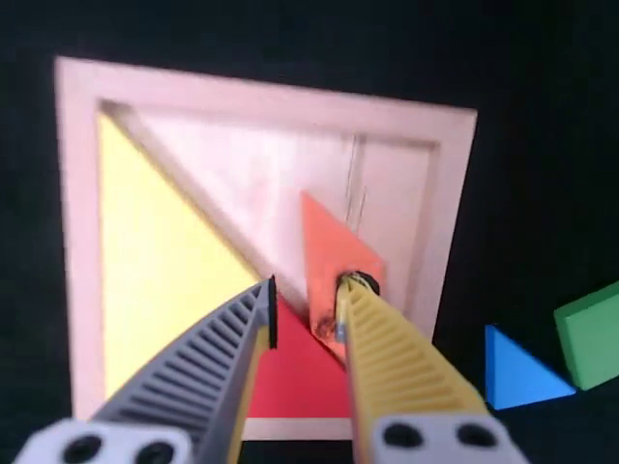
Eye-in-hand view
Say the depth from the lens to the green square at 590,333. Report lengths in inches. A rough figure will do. around 6 inches
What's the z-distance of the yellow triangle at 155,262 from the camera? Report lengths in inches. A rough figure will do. around 5 inches
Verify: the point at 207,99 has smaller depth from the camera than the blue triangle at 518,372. yep
